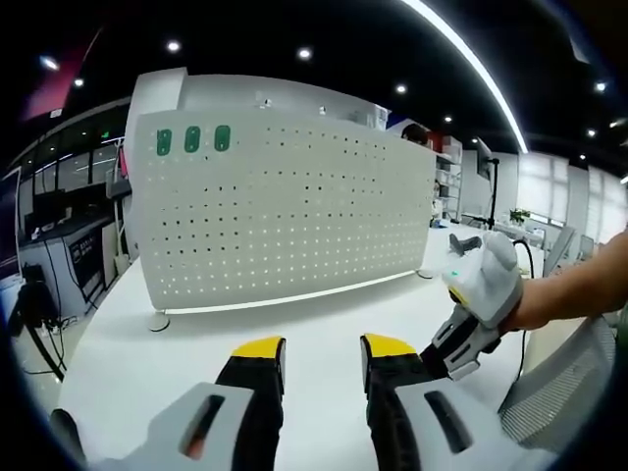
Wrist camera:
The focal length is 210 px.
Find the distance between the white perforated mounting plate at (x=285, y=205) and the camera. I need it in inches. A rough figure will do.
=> 14 in
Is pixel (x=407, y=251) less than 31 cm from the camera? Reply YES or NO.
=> NO
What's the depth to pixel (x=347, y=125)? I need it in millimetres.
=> 368 mm
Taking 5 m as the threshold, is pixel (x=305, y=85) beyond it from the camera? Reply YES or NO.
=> NO
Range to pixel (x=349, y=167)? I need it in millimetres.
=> 397 mm
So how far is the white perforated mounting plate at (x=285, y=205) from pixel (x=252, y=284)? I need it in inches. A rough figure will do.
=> 6 in
